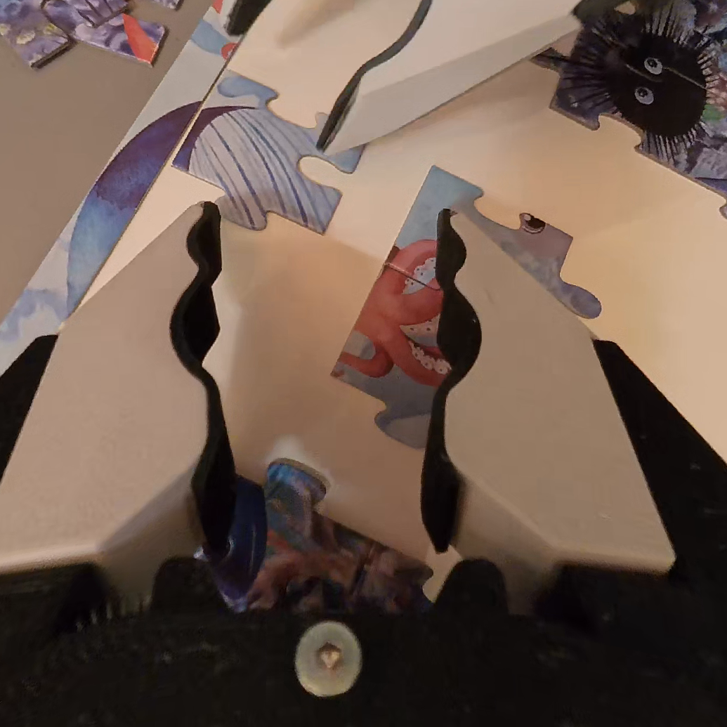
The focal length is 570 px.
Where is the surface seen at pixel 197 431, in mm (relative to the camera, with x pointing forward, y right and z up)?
(78, -23, -8)

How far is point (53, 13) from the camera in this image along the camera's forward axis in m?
0.148

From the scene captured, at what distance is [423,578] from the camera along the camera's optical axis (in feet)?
0.501

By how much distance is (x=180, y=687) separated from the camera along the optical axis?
53 millimetres

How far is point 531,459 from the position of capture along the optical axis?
77 millimetres

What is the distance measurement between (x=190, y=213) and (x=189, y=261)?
0.071 feet

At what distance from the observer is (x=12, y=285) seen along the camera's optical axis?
141 mm

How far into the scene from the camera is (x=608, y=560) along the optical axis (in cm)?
6.8

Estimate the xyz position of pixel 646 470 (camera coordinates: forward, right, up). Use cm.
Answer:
(7.7, 3.6, -1.2)

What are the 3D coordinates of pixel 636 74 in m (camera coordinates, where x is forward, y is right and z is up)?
(0.179, 0.091, 0.098)

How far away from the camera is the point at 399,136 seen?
163 millimetres

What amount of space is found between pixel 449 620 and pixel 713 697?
2.4 cm

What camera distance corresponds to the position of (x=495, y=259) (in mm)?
112

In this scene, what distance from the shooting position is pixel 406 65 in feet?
0.356
